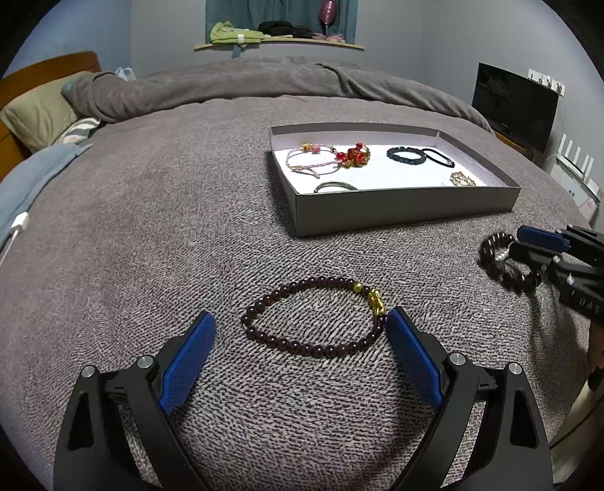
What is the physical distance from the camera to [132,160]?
296 millimetres

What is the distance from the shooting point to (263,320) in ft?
0.38

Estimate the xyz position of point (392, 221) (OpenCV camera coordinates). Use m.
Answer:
(0.071, -0.022, 0.173)

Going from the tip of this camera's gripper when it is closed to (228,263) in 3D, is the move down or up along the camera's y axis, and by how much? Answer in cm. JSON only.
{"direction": "up", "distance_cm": 2.6}

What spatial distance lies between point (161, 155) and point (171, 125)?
0.20m

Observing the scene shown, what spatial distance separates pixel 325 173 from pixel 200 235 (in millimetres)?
149

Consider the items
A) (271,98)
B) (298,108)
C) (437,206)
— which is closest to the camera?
(437,206)

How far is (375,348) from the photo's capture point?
0.340ft

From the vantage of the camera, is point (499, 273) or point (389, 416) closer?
point (389, 416)

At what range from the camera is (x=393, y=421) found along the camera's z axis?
78mm

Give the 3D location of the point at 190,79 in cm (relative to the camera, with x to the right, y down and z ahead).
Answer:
(-39.1, -59.7, 58.6)

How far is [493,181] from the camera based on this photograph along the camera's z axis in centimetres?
23.6

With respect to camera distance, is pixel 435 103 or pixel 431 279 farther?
pixel 435 103

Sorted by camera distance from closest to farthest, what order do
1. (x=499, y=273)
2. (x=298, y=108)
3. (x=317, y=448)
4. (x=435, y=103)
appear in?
(x=317, y=448) → (x=499, y=273) → (x=298, y=108) → (x=435, y=103)

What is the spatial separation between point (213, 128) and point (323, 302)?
0.41m

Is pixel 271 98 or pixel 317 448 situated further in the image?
pixel 271 98

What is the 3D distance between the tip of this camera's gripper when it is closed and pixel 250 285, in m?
0.03

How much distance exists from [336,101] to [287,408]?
720 mm

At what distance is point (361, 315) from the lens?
11.8 cm

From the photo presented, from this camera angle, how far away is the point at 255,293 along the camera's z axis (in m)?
0.13

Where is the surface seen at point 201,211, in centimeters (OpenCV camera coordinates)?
(-8.9, -3.4, 19.3)

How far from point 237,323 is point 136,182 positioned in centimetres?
25.7

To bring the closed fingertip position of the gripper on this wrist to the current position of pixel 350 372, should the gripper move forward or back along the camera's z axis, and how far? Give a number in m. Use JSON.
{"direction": "back", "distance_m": 0.035}

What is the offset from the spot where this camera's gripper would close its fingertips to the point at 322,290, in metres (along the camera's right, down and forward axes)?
(0.012, -0.011, 0.002)

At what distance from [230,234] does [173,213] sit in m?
0.07

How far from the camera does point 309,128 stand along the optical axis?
0.947ft

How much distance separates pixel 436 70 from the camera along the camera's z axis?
146.9 cm
